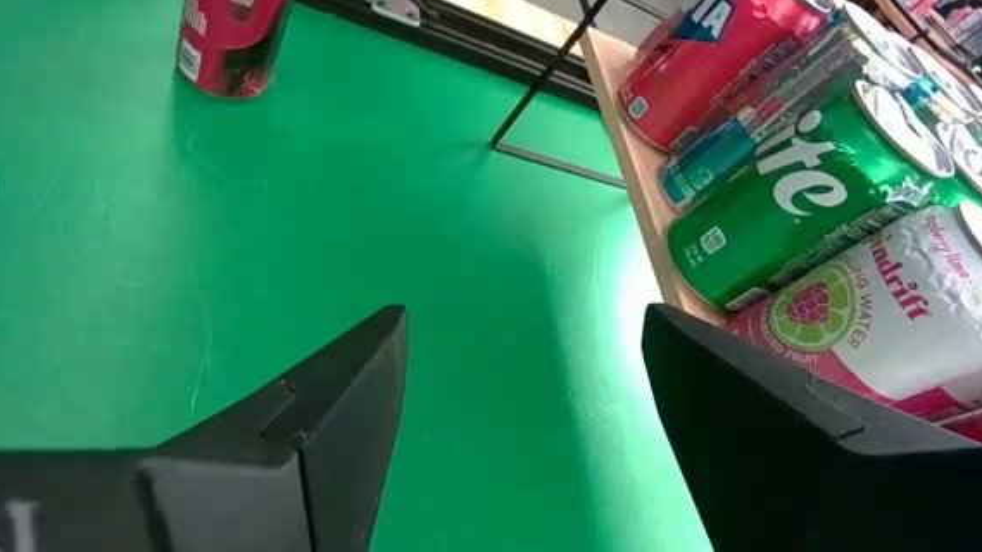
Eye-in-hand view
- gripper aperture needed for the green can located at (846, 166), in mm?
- 62 mm
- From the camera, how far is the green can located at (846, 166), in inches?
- 9.2 in
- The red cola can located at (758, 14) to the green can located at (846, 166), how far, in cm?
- 11.8 cm
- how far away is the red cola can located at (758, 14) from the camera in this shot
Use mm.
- 306 mm
